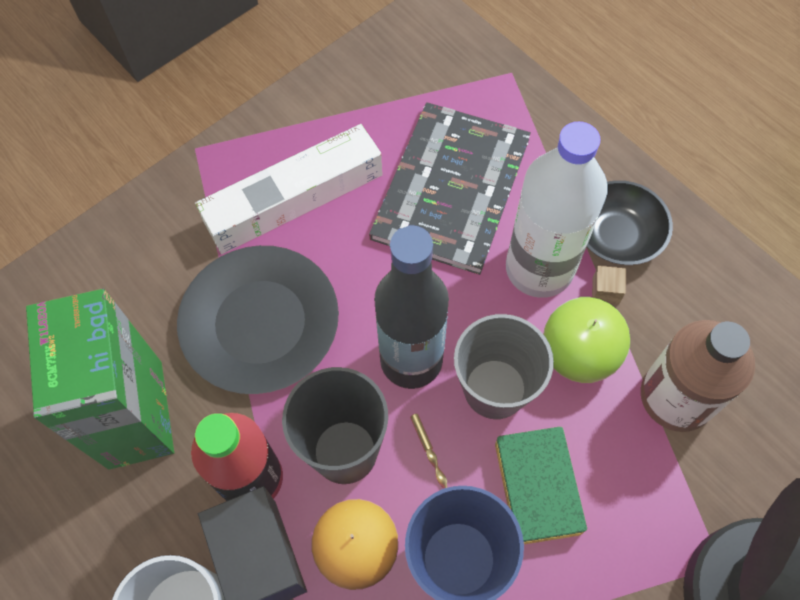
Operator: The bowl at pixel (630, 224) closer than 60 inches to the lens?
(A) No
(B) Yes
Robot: B
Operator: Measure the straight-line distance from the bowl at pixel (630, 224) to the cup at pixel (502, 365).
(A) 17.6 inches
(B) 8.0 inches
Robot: B
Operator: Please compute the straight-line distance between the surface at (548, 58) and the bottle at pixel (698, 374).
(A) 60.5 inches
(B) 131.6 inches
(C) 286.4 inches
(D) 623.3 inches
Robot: A
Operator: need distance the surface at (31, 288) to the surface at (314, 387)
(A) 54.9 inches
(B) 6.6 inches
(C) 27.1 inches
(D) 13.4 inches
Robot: D
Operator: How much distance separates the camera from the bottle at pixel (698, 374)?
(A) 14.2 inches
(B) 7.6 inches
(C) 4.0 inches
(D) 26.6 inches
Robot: D
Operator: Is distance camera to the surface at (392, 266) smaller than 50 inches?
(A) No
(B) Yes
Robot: B
